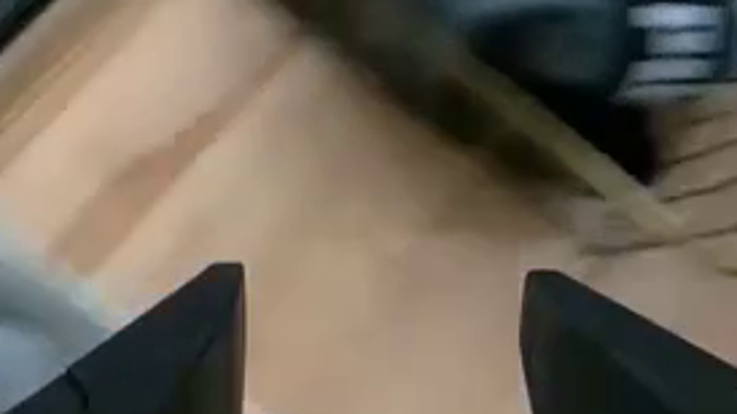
How far back from the lens is the surface at (82, 329), in mm? 287
How far into the scene is the surface at (525, 264), counting from the camera, in mm? 364
What's the depth of the surface at (286, 313) in this frame, in mm? 348
Find the depth of the surface at (439, 321). In mm, please. 354
So how far is the surface at (256, 47) from the surface at (82, 329), in mm? 150
how far is the surface at (281, 125) from the surface at (286, 313) in real life
In mm, please. 80
